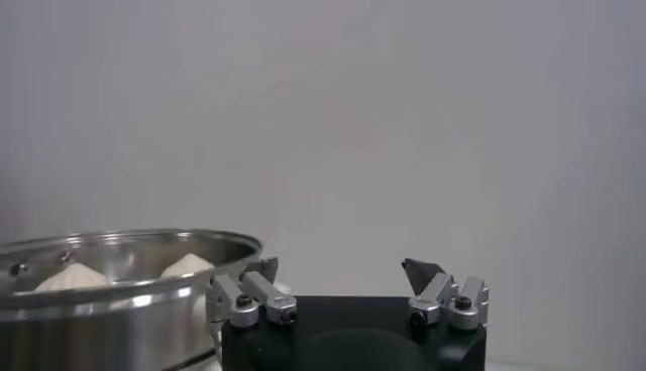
(1) Determine the distance from the surface at (369, 233) to the surface at (629, 227).
Solution: about 15.1 inches
(2) Determine the distance from the surface at (39, 257) to the surface at (281, 193).
Solution: about 14.8 inches
(3) Determine the distance from the surface at (324, 107) to the surface at (538, 246).
Solution: about 17.0 inches
(4) What's the camera's distance to the surface at (538, 246)?
Solution: about 20.3 inches
